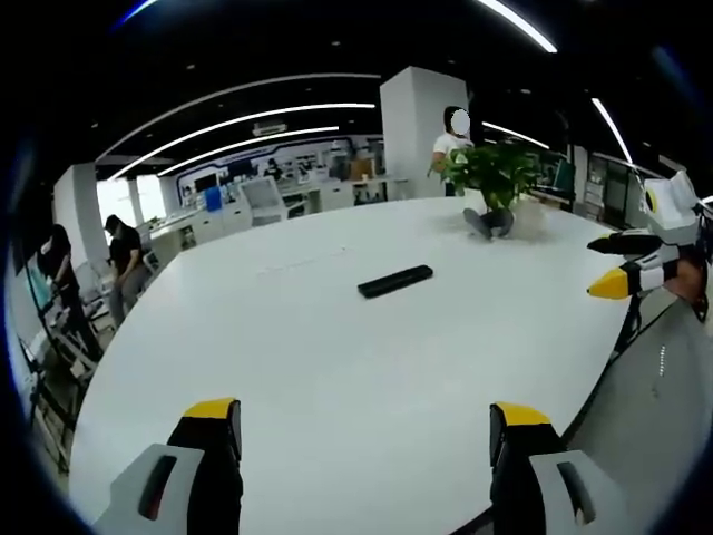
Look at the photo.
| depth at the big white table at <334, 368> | 10.8 inches |
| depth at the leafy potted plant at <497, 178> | 23.0 inches |
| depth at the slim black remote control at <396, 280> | 17.0 inches |
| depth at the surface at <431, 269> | 17.9 inches |
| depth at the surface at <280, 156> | 174.0 inches |
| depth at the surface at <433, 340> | 11.8 inches |
